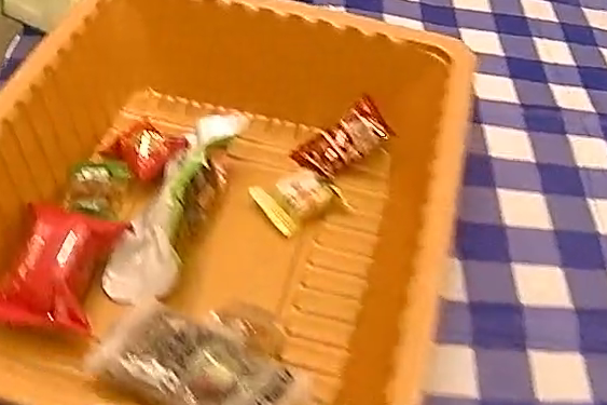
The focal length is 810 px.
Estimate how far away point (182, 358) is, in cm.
31.9
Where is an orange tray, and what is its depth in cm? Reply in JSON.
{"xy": [166, 51], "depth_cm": 45.2}
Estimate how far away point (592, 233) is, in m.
0.42
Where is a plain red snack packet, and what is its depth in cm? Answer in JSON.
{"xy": [65, 251], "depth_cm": 34.3}
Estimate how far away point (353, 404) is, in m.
0.30
